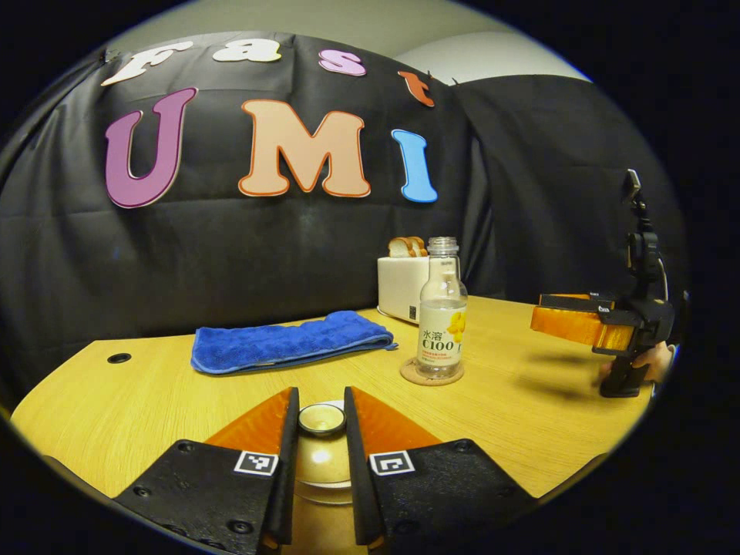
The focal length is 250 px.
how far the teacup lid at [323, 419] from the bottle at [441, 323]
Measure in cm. roughly 20.1 cm
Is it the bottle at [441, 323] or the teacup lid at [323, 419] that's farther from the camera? the bottle
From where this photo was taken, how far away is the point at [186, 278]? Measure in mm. roughly 416 mm
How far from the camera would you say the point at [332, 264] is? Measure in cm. roughly 59.8 cm
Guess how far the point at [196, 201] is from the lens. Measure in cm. roughly 40.5 cm
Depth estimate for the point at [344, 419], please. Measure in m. roughly 0.108 m
